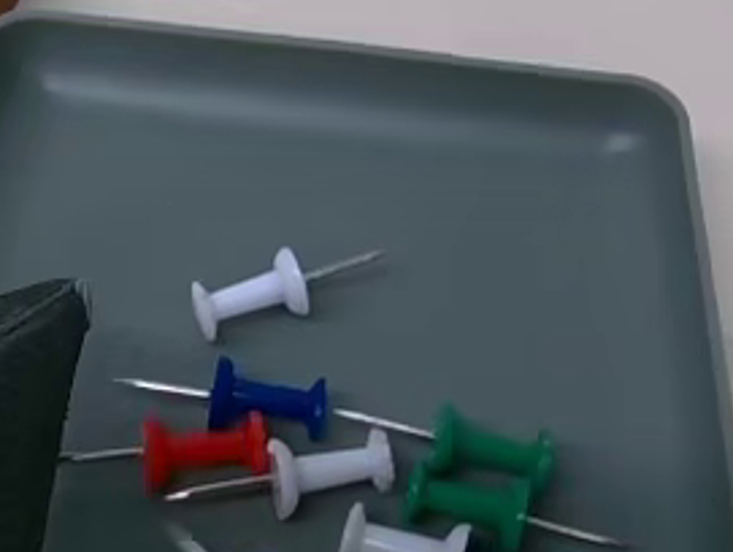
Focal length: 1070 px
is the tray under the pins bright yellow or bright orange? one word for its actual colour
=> Grey
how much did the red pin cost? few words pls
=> Can't tell from the photo
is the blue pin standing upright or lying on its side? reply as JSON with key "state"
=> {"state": "lying on its side"}
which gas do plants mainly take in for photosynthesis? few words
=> Carbon dioxide
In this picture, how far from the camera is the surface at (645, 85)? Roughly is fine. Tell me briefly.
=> Roughly 16cm from the viewpoint.
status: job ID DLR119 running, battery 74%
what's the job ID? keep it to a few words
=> DLR119
